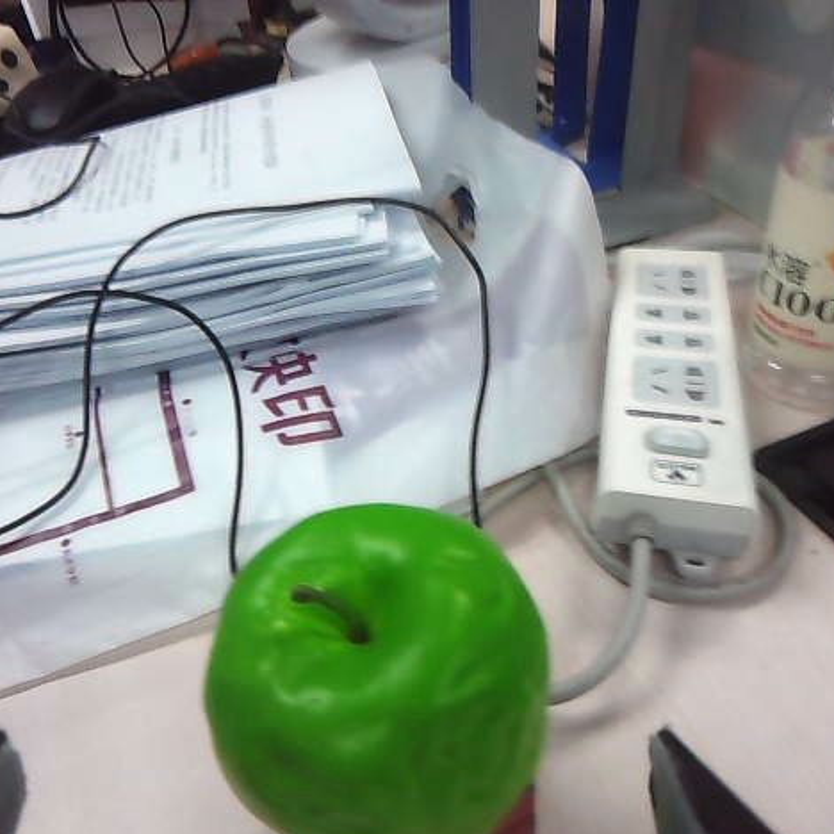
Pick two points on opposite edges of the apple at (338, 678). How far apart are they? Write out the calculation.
Physical span ≈ 7.5 cm
Opposite edges: (205, 678), (547, 678)
Span in pixels = 547 − 205 = 342 px
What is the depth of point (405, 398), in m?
0.36
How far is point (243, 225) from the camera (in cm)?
39.7
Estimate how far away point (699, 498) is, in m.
0.29
